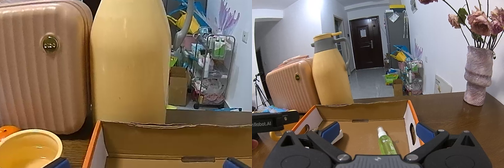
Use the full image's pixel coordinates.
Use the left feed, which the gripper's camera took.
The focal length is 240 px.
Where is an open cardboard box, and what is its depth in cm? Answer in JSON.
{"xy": [190, 140], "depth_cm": 37.1}
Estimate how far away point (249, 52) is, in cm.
163.7
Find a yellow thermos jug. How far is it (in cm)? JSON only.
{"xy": [130, 47], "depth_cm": 35.1}
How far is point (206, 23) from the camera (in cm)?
219.4
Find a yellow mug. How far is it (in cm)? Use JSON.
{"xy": [28, 159], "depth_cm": 30.7}
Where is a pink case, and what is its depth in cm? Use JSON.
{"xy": [14, 66], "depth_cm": 34.2}
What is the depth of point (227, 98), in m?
2.042
